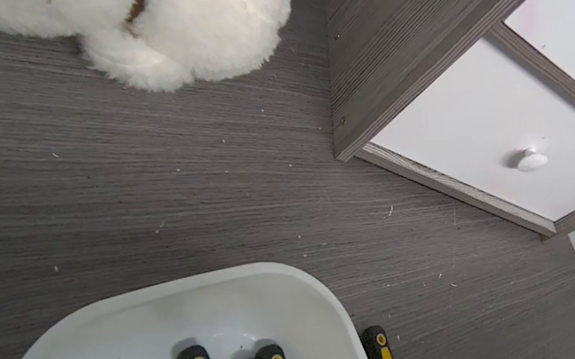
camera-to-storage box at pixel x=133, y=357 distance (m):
0.262
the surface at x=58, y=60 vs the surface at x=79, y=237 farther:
surface at x=58, y=60
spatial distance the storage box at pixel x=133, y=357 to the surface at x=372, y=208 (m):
0.233
